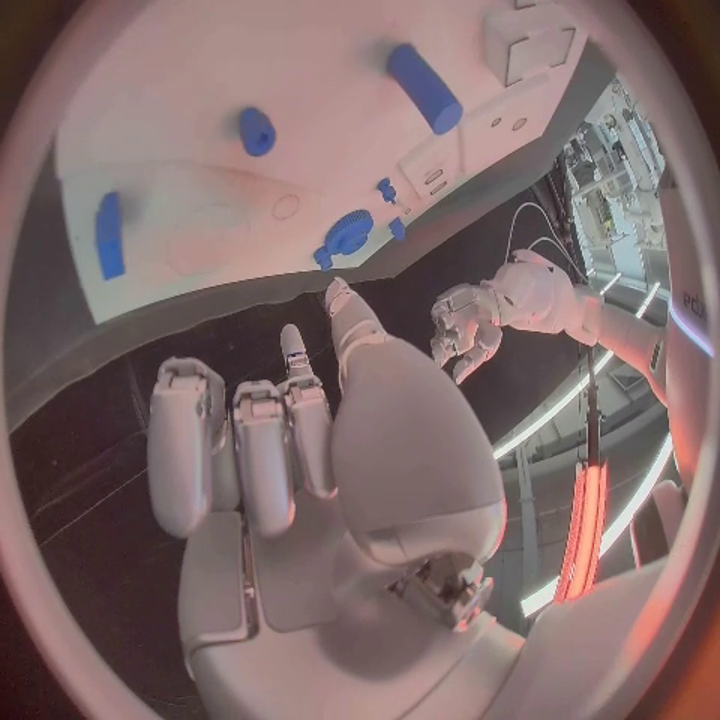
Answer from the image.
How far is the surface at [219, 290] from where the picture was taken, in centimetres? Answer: 17.8
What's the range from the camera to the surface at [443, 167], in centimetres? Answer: 16.9
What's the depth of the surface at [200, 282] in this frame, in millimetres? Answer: 142
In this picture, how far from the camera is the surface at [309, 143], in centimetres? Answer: 8.3
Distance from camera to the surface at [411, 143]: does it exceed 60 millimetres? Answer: Yes
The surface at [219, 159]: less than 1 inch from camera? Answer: No
